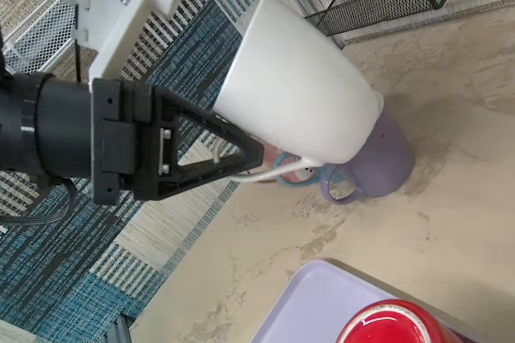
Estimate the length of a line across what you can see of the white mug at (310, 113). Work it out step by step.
Physical size ≈ 10.5 cm
Edges: (225, 76), (366, 138)
Size in pixels = √((366 − 225)² + (138 − 76)²) = 154 px
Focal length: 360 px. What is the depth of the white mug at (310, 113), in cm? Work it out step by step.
Distance from the camera = focal length × physical size / size in pixels = 360 × 10.5 / 154 = 24.5 cm
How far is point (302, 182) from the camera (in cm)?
56.2
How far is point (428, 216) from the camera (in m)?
0.375
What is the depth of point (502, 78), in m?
0.419
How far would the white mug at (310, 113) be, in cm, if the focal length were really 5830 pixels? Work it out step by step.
Distance from the camera = focal length × physical size / size in pixels = 5830 × 10.5 / 154 = 397.5 cm
